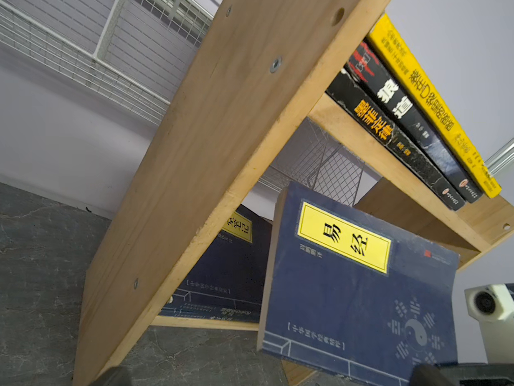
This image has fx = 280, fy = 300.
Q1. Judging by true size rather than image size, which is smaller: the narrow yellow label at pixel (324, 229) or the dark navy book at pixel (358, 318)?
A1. the narrow yellow label

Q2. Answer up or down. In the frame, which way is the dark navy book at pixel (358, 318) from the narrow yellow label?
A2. down

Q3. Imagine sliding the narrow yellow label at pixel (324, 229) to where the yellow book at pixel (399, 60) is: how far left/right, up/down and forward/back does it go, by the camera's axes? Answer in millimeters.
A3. right by 23 mm, up by 89 mm, back by 86 mm

